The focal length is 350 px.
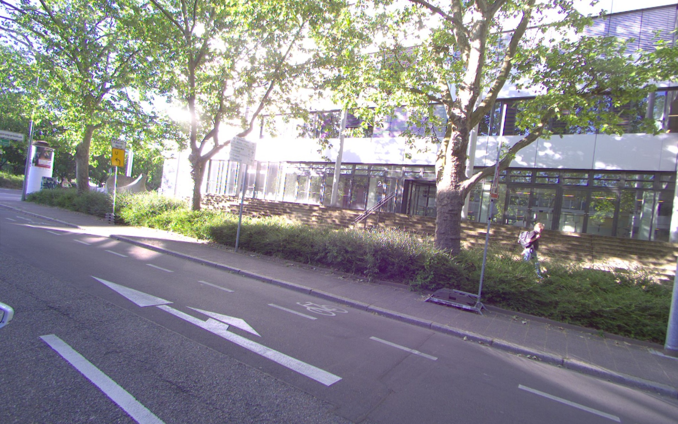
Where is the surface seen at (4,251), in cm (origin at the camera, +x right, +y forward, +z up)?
(-697, 722, -60)

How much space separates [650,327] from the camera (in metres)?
6.22

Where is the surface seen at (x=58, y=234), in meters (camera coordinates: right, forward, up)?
(-8.74, 10.82, -0.40)

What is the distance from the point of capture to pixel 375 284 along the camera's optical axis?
8692mm

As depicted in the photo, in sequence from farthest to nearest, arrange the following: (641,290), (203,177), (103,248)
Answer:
(203,177), (103,248), (641,290)

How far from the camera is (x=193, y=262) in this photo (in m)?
9.51

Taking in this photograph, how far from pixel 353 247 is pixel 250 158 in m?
4.51

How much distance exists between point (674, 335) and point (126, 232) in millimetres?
15356

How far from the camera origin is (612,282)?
7.44 metres

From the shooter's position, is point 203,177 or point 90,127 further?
point 90,127

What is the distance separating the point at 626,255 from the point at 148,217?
18089 millimetres

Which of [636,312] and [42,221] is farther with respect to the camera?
[42,221]

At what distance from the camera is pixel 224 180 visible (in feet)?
108

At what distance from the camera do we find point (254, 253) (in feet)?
36.6

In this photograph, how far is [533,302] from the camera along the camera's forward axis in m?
7.15

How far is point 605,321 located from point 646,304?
0.78 m

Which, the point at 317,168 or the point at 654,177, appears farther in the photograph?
the point at 317,168

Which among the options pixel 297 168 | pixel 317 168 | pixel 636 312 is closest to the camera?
pixel 636 312

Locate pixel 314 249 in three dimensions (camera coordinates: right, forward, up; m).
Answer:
(-0.75, 10.15, -0.79)

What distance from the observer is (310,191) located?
30286 mm

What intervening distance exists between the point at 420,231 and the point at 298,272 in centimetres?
816

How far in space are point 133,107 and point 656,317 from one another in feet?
80.9

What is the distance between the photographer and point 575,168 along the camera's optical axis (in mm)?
17541
